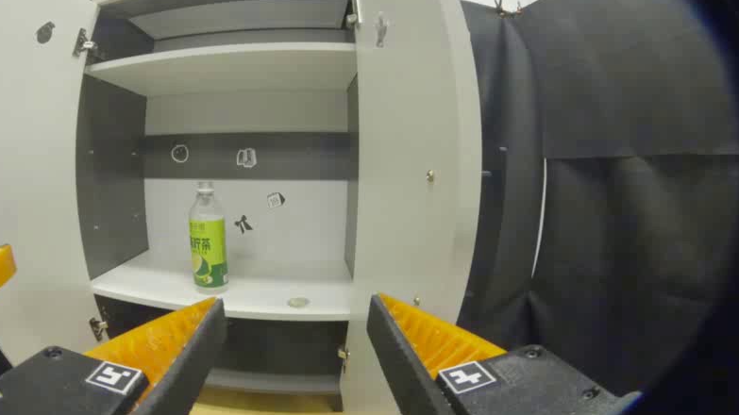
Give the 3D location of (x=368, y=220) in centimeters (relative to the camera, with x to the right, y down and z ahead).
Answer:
(-0.1, 1.8, 36.9)

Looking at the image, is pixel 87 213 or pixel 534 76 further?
pixel 534 76

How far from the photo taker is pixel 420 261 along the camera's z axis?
0.211 meters

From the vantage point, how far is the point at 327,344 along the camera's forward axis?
0.620 m

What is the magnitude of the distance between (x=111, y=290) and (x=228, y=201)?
1.061ft

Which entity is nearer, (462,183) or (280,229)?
(462,183)

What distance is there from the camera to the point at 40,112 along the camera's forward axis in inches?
8.10

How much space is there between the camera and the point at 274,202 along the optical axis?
0.604 meters

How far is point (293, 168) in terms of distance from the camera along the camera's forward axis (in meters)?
0.600

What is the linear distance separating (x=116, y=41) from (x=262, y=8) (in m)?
0.314

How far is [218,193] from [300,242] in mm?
214

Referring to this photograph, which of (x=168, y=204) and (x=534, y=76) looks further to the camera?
(x=534, y=76)

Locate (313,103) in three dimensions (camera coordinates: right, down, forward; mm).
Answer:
(-108, -245, 585)

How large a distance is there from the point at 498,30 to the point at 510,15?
0.147m

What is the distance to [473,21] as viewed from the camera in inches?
37.01

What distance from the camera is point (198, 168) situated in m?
0.563

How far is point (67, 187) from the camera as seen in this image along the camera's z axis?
29.4 cm

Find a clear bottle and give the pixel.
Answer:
(208, 238)
